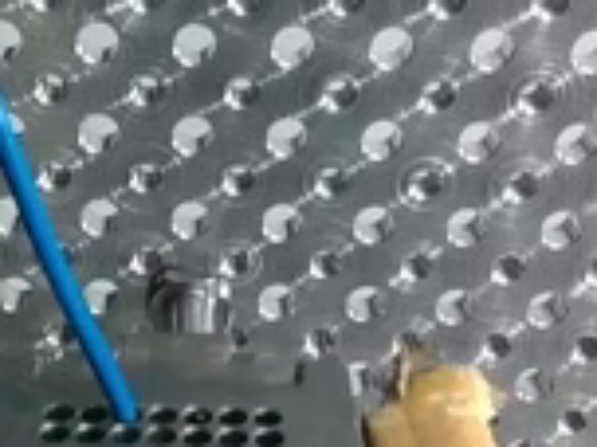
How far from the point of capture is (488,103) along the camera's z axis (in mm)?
252

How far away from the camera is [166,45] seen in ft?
0.791

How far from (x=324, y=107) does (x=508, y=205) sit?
0.152ft

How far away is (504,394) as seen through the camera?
28.4 centimetres

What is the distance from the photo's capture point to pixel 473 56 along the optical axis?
247 mm

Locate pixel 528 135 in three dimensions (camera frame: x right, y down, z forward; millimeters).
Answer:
(47, -18, 255)

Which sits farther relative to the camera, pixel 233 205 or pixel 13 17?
pixel 233 205

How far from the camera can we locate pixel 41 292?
10.40 inches

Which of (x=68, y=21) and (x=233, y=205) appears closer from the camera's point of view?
(x=68, y=21)

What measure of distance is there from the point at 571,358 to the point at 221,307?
81 mm

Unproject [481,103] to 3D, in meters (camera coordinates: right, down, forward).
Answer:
(0.037, -0.025, 0.251)

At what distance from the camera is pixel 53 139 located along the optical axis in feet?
0.813

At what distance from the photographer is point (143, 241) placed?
0.260 m

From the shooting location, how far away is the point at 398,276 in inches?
10.63

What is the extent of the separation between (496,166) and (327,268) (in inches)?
1.68

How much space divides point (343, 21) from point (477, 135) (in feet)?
0.125
